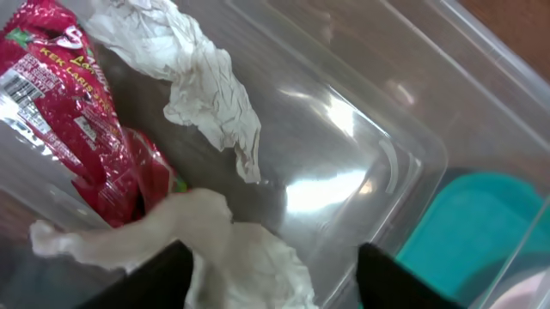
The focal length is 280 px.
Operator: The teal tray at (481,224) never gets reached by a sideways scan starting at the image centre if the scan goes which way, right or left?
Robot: left
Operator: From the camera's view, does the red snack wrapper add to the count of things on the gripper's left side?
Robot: yes
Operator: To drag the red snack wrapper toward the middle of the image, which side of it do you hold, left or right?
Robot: right
